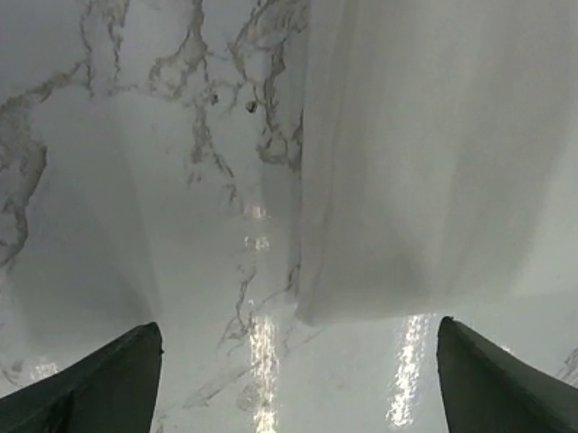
- depth of the spot at pixel (x=158, y=191)
- 13.7 cm
- The spot at pixel (x=75, y=90) — depth?
- 12.1 cm
- Compute the depth of the spot at pixel (x=242, y=39) in camera coordinates.
- 12.6 cm
- Give me the direct distance from the spot at pixel (x=242, y=39) to the spot at pixel (x=158, y=191).
- 4.0 cm
- Give me the depth of the spot at pixel (x=126, y=337).
- 13.0 cm
- What's the depth to the spot at pixel (x=562, y=337)?
- 21.8 cm
- Is it the spot at pixel (x=221, y=52) or the spot at pixel (x=525, y=390) that's closer to the camera?
- the spot at pixel (x=525, y=390)
